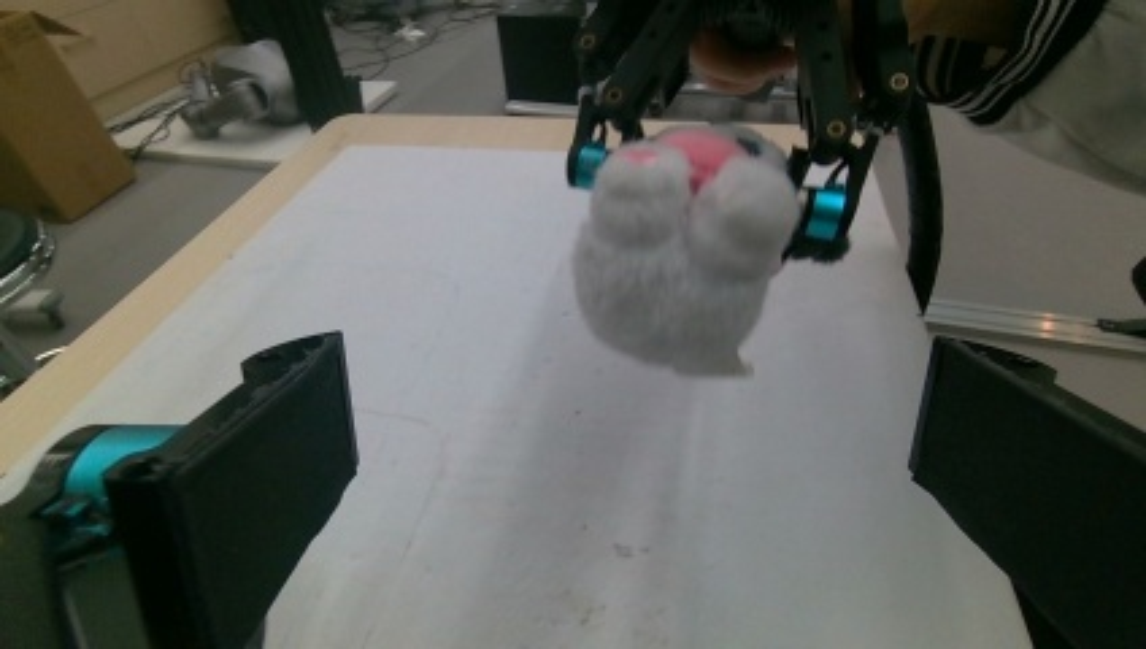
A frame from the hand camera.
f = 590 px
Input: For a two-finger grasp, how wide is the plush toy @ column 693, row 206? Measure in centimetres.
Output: 4.4 centimetres.
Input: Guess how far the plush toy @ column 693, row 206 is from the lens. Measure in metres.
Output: 0.129 metres.
